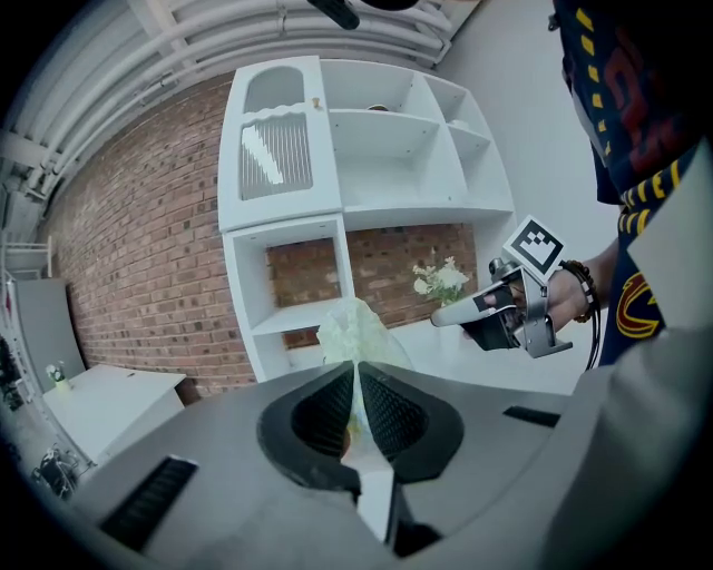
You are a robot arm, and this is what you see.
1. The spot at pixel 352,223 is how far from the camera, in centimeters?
50.4 cm
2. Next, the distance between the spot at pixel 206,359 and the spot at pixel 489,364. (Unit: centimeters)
117.9 cm
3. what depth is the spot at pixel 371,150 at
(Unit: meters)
0.568 m
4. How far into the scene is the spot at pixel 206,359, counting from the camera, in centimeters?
60.7 cm
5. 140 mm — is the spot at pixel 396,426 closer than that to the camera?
Yes
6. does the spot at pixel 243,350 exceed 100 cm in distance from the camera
No
